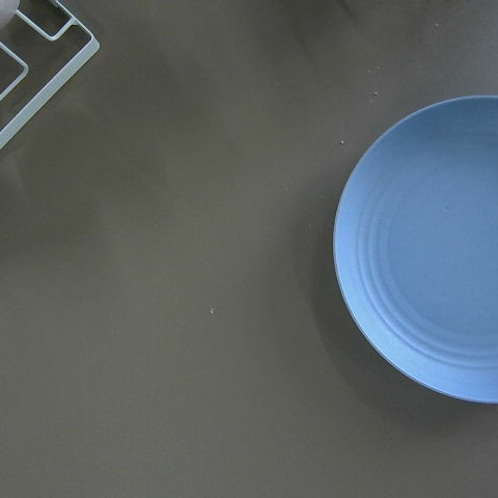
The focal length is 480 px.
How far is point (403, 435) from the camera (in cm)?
36.9
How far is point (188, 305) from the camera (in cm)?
38.7
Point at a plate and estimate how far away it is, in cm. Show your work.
Position in the image: (478, 250)
Endpoints: (462, 98), (462, 398)
Size in the image = 398 − 98 = 300 px
True size ≈ 22.3 cm
Distance from the camera = focal length × true size / size in the image = 480 × 22.3 / 300 = 35.7 cm
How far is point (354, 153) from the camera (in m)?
0.39
